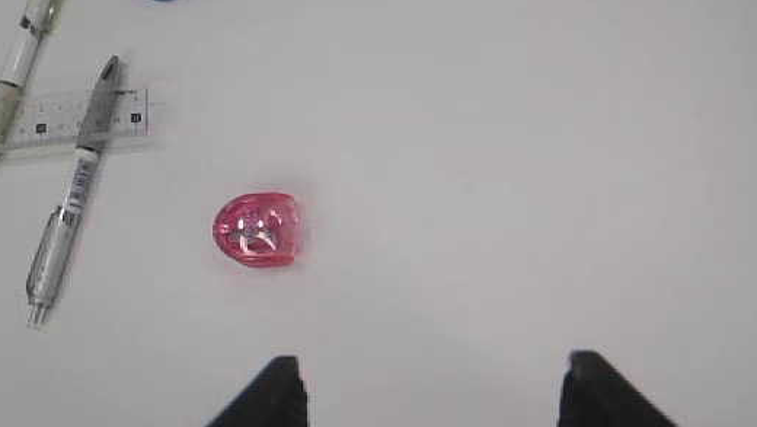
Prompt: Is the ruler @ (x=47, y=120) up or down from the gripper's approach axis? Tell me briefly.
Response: Move down.

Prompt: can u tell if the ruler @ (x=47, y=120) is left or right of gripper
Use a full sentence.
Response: With the gripper as reference, the ruler @ (x=47, y=120) sits to the left.

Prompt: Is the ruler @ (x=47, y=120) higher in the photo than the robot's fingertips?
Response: Yes.

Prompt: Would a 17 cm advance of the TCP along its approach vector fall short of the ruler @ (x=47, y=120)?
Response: Yes.

